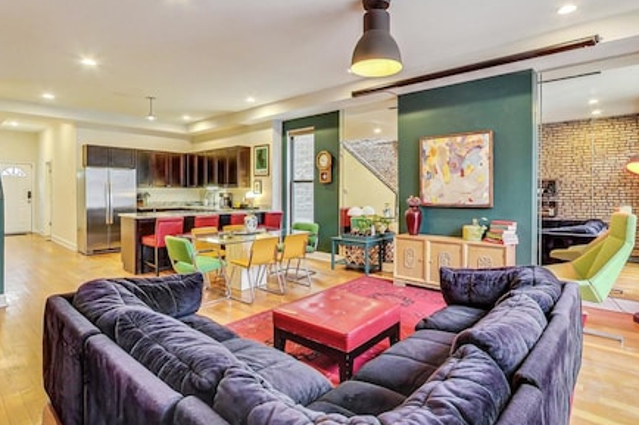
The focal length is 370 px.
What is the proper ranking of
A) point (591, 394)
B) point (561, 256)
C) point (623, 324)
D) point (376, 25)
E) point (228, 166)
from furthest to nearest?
point (228, 166), point (561, 256), point (623, 324), point (376, 25), point (591, 394)

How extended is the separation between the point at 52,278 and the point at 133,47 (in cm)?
361

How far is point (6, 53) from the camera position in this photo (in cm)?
444

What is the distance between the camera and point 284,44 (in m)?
3.99

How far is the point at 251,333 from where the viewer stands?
3.47 meters

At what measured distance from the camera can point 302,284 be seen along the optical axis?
16.9 ft

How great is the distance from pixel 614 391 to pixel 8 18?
5.76 metres

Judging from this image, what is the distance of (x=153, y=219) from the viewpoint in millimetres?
5994

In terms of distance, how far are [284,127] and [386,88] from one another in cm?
290

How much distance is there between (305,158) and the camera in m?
7.51

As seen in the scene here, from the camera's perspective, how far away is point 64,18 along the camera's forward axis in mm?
3479

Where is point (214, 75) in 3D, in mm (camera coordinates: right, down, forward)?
(-1456, -1931, 5184)

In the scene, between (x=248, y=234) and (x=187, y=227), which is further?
(x=187, y=227)

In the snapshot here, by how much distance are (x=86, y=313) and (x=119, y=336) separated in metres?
0.42

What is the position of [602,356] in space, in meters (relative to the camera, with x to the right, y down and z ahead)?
(2.26, 1.14, 2.93)

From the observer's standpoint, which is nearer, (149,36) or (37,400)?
(37,400)

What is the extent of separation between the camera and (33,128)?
950 centimetres

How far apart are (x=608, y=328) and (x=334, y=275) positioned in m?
3.36

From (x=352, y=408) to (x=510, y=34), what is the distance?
3815 mm

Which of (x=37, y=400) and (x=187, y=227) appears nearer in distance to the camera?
(x=37, y=400)

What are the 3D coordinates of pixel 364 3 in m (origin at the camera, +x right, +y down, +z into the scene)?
(0.38, -1.74, 2.98)

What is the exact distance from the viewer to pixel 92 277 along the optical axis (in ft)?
18.7

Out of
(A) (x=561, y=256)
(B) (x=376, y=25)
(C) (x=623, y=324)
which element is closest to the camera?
(B) (x=376, y=25)
